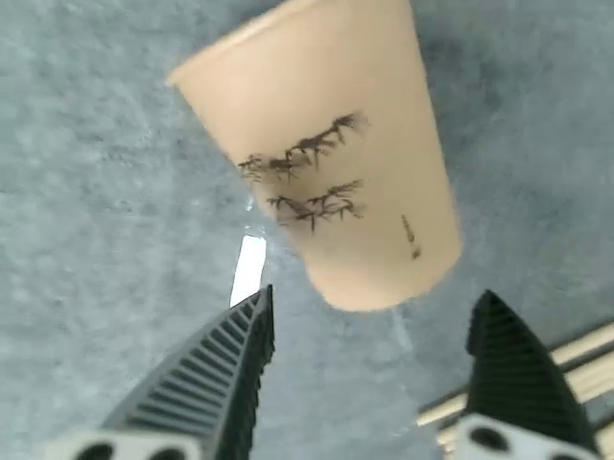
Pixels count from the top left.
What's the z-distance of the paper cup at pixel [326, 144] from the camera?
10.9cm.

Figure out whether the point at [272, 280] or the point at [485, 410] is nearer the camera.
The point at [485, 410].

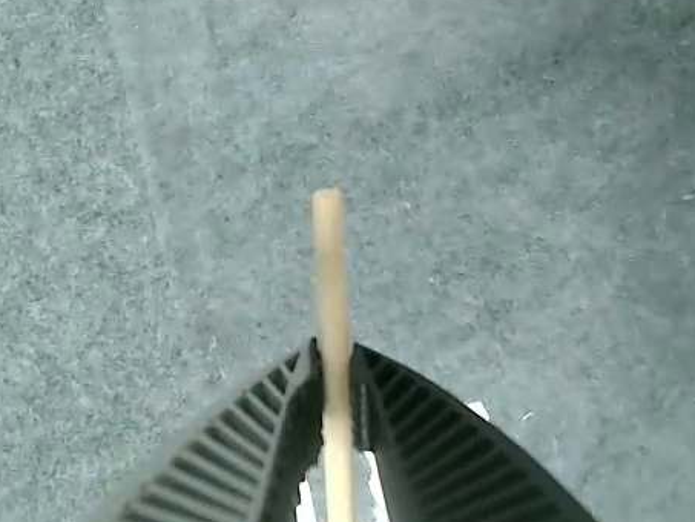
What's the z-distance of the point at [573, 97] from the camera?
24.5cm.

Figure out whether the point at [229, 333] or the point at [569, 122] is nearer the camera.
The point at [569, 122].

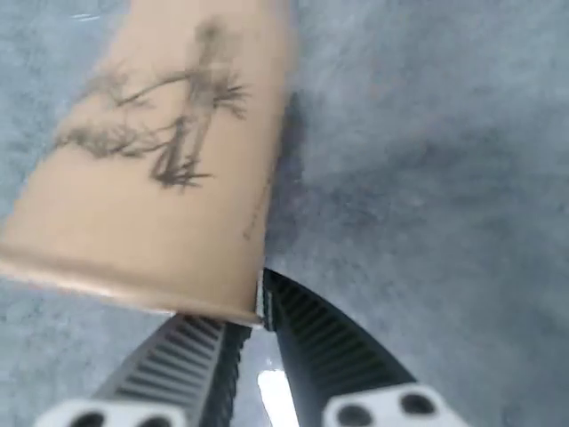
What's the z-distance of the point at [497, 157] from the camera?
14.4cm.

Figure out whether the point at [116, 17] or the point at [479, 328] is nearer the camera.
The point at [479, 328].

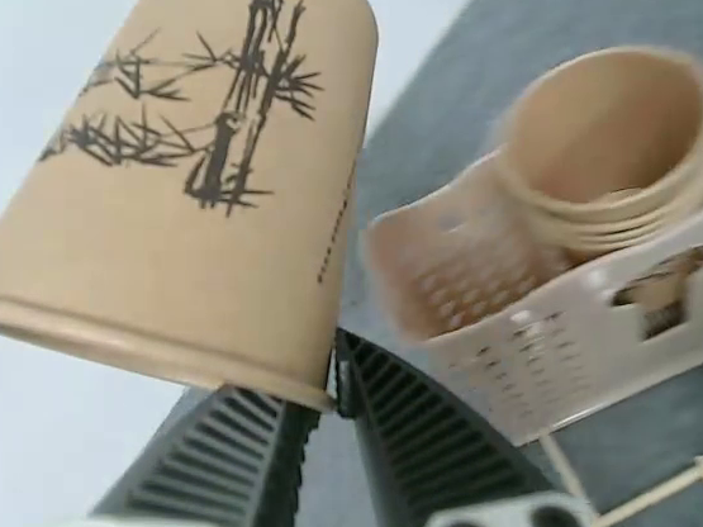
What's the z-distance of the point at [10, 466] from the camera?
39.7cm.

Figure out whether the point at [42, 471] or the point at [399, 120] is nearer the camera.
The point at [42, 471].

